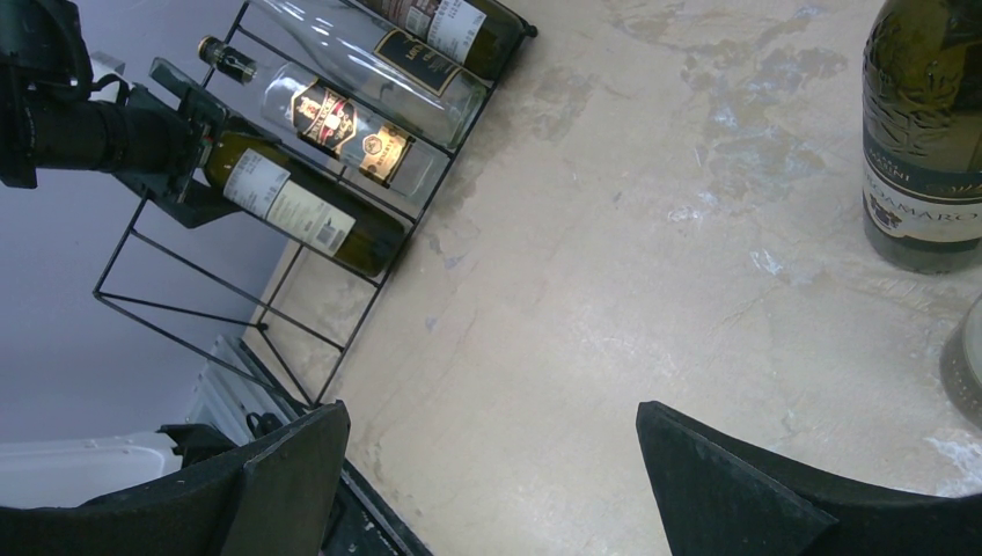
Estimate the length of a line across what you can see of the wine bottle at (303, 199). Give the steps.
True size ~ 7.0 cm
Edge pixels: (285, 231), (319, 174)
Size in the image = sqrt((319 - 285)**2 + (231 - 174)**2) = 66 px
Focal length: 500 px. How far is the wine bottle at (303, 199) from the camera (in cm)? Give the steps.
Distance = focal length * true size / size in the image = 500 * 7.0 / 66 = 53.0 cm
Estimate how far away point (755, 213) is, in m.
0.38
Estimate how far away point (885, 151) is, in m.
0.22
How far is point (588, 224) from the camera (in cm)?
46.4
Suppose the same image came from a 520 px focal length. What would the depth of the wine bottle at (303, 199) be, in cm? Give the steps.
Distance = focal length * true size / size in the image = 520 * 7.0 / 66 = 55.2 cm
